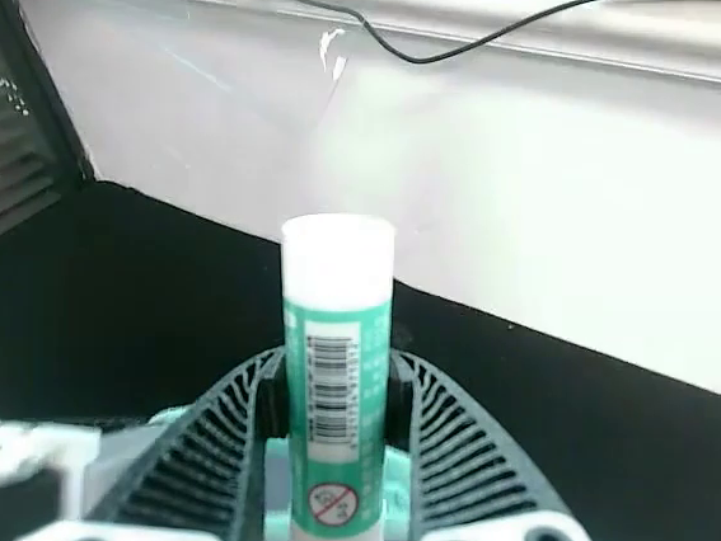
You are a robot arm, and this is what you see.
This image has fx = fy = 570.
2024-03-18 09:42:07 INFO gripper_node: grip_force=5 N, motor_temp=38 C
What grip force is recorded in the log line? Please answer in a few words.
5 N

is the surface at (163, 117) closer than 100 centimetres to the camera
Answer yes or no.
Yes

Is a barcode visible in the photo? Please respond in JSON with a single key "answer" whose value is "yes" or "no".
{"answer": "yes"}

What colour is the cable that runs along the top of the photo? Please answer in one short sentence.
The cable is black.

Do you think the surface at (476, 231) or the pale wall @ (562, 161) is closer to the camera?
pale wall @ (562, 161)

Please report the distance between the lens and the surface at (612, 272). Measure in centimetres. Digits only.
41.1

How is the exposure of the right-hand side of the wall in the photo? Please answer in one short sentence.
The right-hand side of the wall is very bright and appears overexposed.

